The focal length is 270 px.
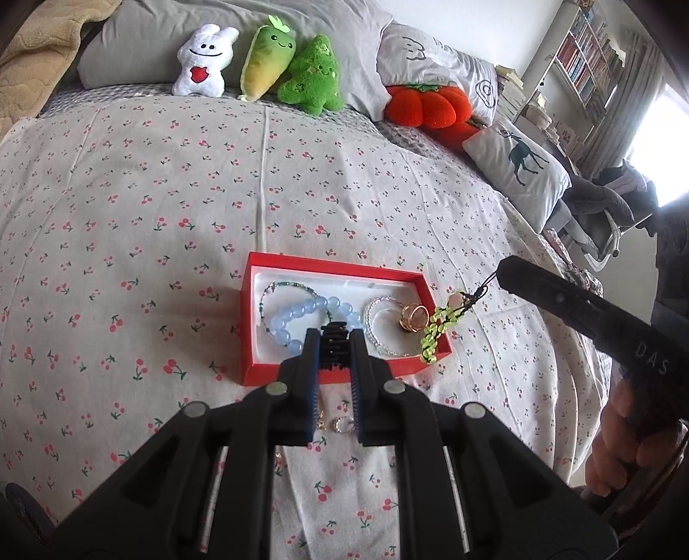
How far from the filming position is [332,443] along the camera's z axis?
184 millimetres

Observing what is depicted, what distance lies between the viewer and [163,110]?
28.3 cm

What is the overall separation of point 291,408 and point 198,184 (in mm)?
305

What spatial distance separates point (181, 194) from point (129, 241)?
0.290 feet

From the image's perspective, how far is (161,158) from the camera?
0.893 ft

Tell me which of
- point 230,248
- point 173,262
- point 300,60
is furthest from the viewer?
point 300,60

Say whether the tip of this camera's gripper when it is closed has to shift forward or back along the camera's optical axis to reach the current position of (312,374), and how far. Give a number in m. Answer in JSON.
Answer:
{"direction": "back", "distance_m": 0.044}

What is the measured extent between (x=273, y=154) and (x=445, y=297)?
1.043 ft

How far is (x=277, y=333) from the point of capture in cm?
18.3

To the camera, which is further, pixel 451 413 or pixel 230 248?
pixel 230 248

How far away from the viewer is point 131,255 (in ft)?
0.657

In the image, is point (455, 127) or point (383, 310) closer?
point (383, 310)

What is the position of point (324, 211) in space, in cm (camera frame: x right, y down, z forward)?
(-1.2, -7.6, 33.3)

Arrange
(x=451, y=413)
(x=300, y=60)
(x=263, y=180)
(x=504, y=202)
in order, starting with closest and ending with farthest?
1. (x=451, y=413)
2. (x=263, y=180)
3. (x=300, y=60)
4. (x=504, y=202)

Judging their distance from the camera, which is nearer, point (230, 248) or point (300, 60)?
point (230, 248)

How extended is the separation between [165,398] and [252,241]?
0.176 metres

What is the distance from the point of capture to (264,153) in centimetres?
34.5

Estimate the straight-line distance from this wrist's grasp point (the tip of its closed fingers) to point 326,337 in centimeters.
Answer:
1.4

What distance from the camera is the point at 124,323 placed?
16.3cm

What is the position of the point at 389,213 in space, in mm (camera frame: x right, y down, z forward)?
(89, -92, 407)

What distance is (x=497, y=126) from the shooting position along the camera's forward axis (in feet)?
2.404

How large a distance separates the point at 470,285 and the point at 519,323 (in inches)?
5.25

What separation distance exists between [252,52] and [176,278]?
49.6 cm

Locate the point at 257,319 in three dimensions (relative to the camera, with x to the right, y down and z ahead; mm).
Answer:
(-55, 36, 186)

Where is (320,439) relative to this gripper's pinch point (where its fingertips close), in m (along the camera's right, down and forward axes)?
(-0.010, 0.101, 0.053)

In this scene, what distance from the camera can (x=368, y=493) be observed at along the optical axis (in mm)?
160

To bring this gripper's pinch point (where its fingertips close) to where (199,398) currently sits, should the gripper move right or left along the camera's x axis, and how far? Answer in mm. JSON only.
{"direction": "left", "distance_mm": 98}
